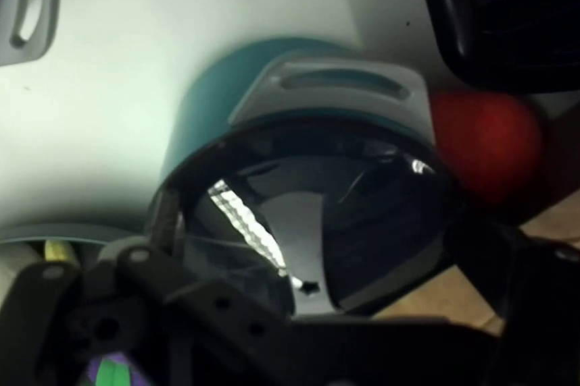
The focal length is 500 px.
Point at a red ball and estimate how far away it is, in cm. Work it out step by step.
Position in the image: (484, 121)
Edge pixels: (482, 92), (496, 203)
Apparent size = √((496 - 482)² + (203 - 92)²) = 112 px
Real size ≈ 4.4 cm
Distance = focal length × real size / apparent size = 500 × 4.4 / 112 = 19.6 cm
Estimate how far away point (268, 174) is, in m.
0.138
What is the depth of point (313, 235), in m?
0.144
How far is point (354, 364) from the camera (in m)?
0.078
